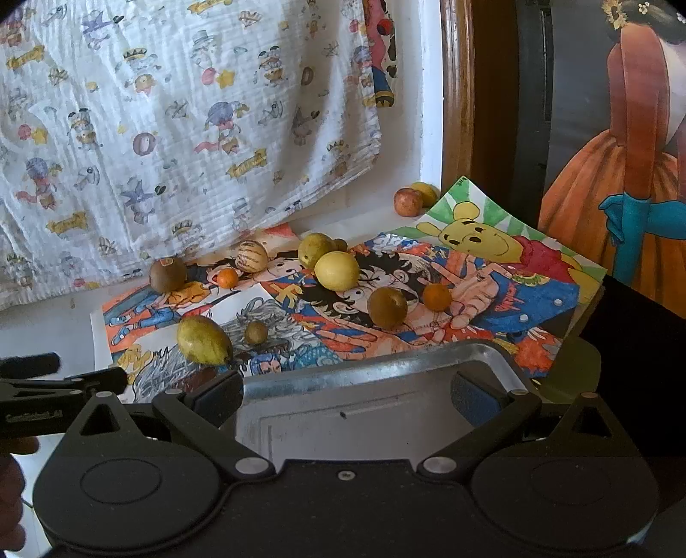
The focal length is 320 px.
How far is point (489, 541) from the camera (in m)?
0.035
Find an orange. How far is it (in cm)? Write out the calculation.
Location: (437, 299)
Endpoints: (422, 297), (451, 297)
Apparent size = 451 - 422 = 29 px
True size ~ 3.8 cm
Distance from the camera = focal length * true size / apparent size = 320 * 3.8 / 29 = 41.9 cm
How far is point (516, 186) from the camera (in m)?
0.746
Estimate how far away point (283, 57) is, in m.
0.397
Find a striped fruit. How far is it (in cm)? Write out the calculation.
Location: (251, 258)
Endpoints: (237, 252), (268, 261)
Apparent size = sqrt((268 - 237)**2 + (261 - 252)**2) = 32 px
True size ~ 5.1 cm
Distance from the camera = focal length * true size / apparent size = 320 * 5.1 / 32 = 51.0 cm
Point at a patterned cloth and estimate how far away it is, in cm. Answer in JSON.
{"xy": [158, 128], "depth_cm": 35.4}
